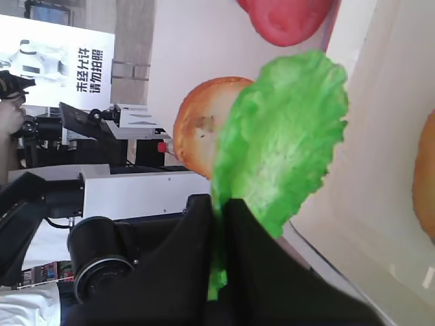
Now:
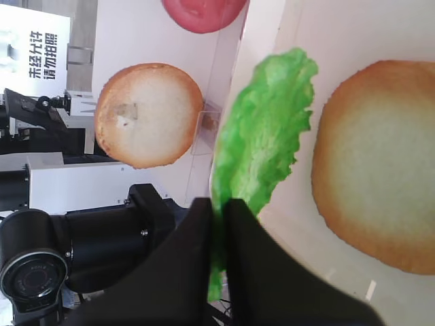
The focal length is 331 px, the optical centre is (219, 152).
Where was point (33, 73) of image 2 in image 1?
[80, 87]
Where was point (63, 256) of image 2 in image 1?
[131, 262]
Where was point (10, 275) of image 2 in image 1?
[84, 281]
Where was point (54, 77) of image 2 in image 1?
[99, 90]
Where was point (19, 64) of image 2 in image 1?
[67, 79]
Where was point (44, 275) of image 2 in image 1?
[114, 281]
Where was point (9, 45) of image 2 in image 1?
[59, 62]
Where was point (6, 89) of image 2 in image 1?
[61, 103]
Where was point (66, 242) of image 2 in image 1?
[133, 249]
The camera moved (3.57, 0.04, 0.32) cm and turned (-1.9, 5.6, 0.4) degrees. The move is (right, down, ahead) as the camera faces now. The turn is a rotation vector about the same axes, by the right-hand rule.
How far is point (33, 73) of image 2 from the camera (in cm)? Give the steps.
Same point in image 1: (80, 87)
Lens distortion: small
Corrected for the turn = (80, 87) rotated by (1.9, -5.6, -0.4) degrees = (38, 73)
Disparity in x = 38 − 33 = 5 px, too small to triangulate
Depth ≈ 259.4 cm
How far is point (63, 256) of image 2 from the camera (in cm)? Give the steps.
Same point in image 1: (131, 262)
Lens distortion: small
Corrected for the turn = (131, 262) rotated by (1.9, -5.6, -0.4) degrees = (97, 254)
Disparity in x = 97 − 63 = 34 px
Pixels from centre = 97 − 219 = -122 px
Depth = (focal length × move right − pixels from centre × move ahead) ÷ disparity = (331 × 3.57 − (-122) × 0.32) ÷ 34 = (1181.67 − (-39.04)) ÷ 34 = 1220.71 ÷ 34 = 35.9 cm
